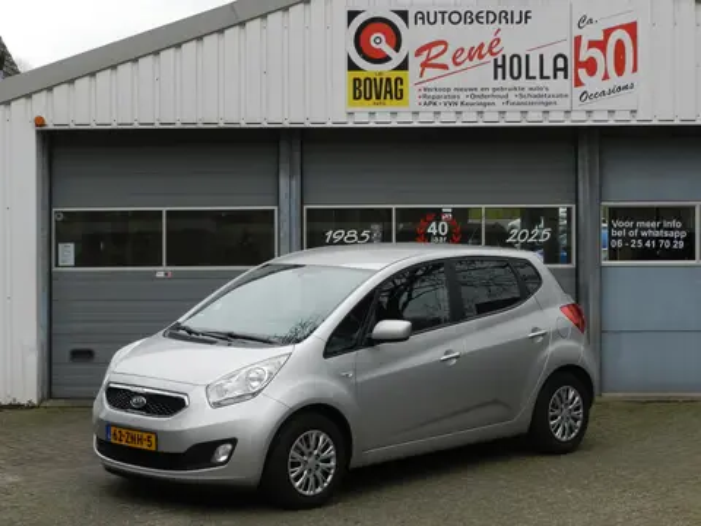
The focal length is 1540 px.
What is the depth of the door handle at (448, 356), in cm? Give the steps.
Edge pixels: (440, 358), (460, 356)
True size ≈ 13.6 cm
Apparent size = sqrt((460 - 440)^2 + (358 - 356)^2) = 20 px
Distance = focal length * true size / apparent size = 1540 * 13.6 / 20 = 1047.2 cm
